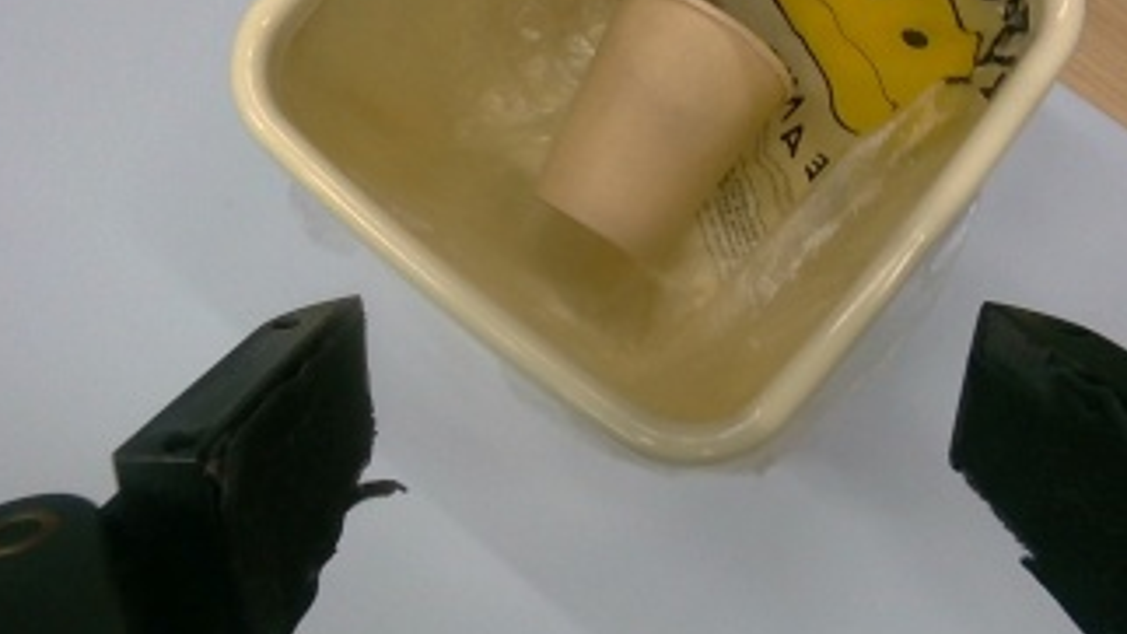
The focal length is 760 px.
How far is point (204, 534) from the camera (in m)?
0.065
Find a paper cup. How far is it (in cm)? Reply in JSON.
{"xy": [684, 89], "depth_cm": 25.2}
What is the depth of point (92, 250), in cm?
31.7
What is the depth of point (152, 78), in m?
0.329
